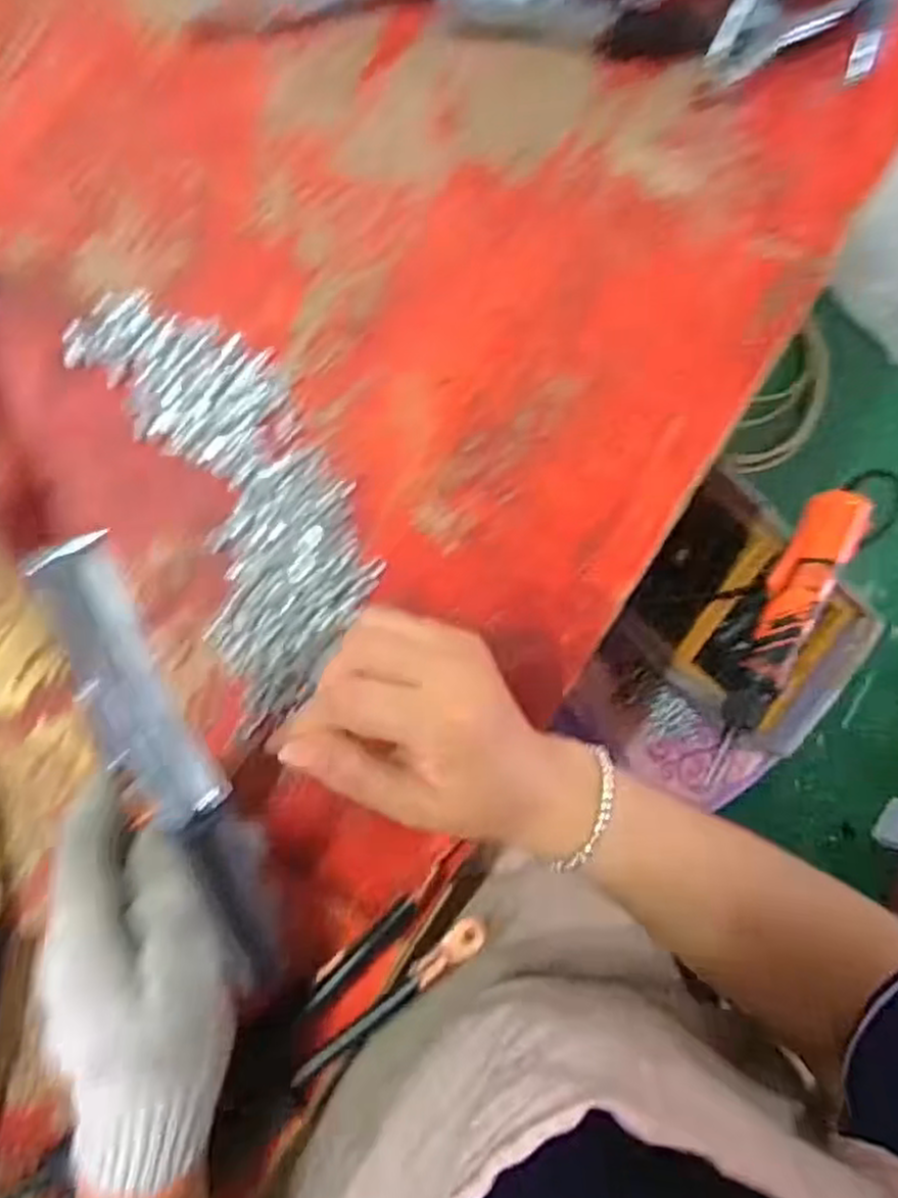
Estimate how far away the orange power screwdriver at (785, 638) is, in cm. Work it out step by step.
Edges: (866, 493), (724, 740)
True size across the view: about 25.4 cm
Size in pixels = sqrt((866 - 724)^2 + (740 - 493)^2) = 285 px
Focal length: about 760 px
Depth = focal length * true size / size in pixels = 760 * 25.4 / 285 = 67.7 cm
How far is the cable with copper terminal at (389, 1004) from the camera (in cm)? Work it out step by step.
Edges: (301, 1090), (481, 924)
True size across the view: about 11.4 cm
Size in pixels = sqrt((481 - 301)^2 + (1090 - 924)^2) = 245 px
Depth = focal length * true size / size in pixels = 760 * 11.4 / 245 = 35.4 cm
